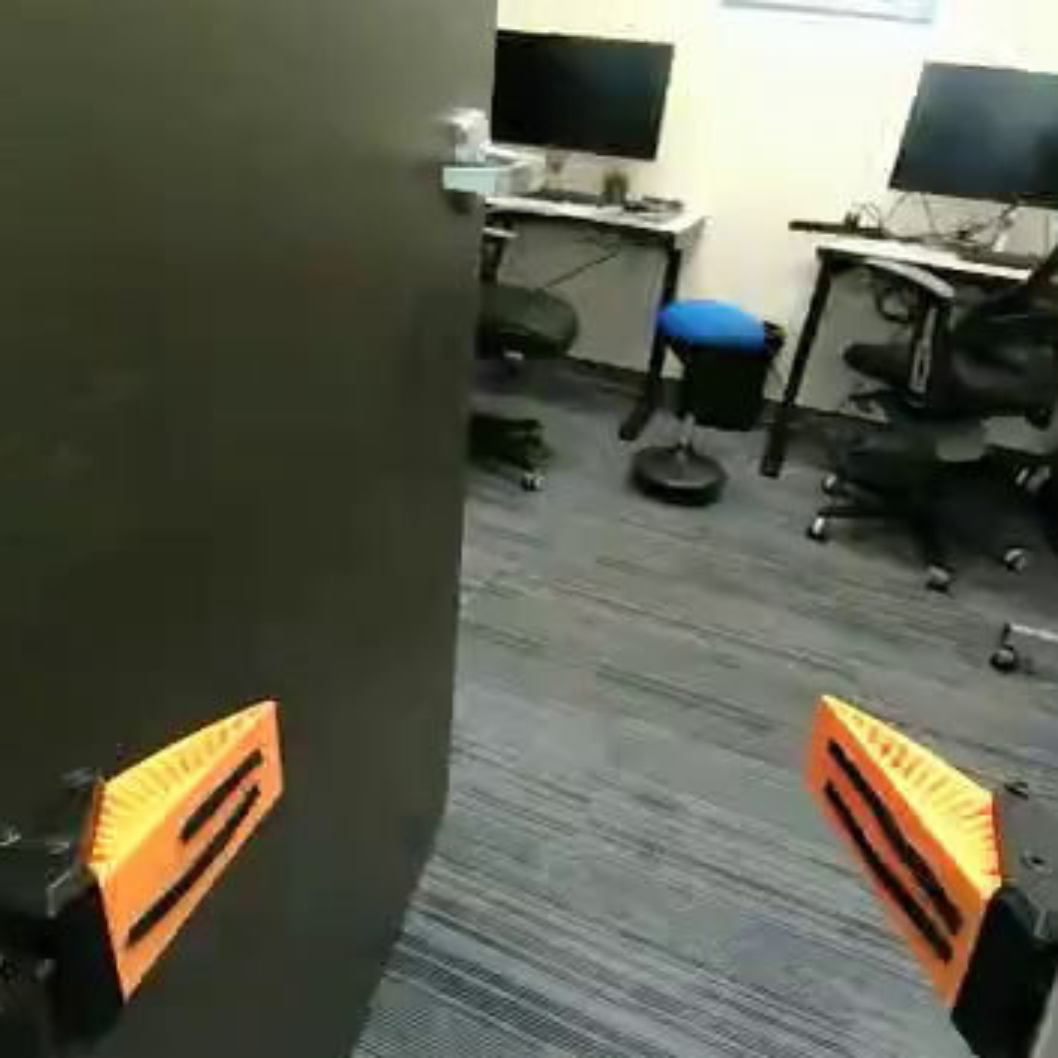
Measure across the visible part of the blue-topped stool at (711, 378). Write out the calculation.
Actual size ≈ 62.8 cm
Opposite edges: (686, 504), (726, 304)
Size in pixels = √((726 − 686)² + (504 − 304)²) = 204 px
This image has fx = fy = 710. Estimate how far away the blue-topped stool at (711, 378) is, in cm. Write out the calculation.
Distance = focal length × actual size ÷ size in pixels = 710 × 62.8 ÷ 204 = 218.6 cm
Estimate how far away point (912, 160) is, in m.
2.316
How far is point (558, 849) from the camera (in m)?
1.206
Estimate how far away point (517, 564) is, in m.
1.954
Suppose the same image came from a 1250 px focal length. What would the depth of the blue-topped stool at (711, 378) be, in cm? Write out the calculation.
Distance = focal length × actual size ÷ size in pixels = 1250 × 62.8 ÷ 204 = 384.8 cm
